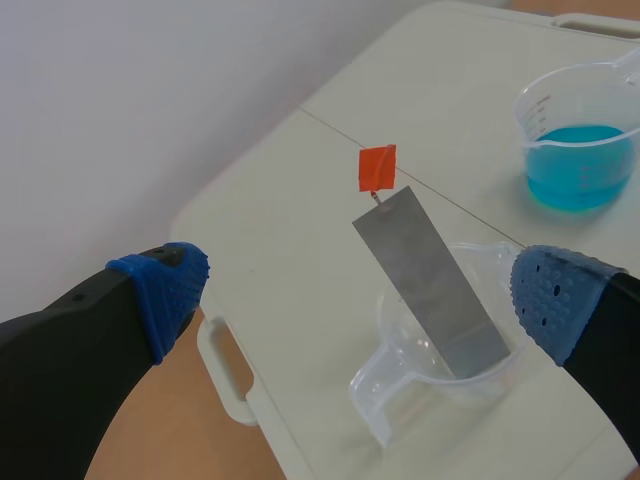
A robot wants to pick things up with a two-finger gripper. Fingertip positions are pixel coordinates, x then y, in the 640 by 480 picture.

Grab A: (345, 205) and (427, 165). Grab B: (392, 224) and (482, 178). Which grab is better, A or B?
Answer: A

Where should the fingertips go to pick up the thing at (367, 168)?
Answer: [[376, 212], [399, 167]]

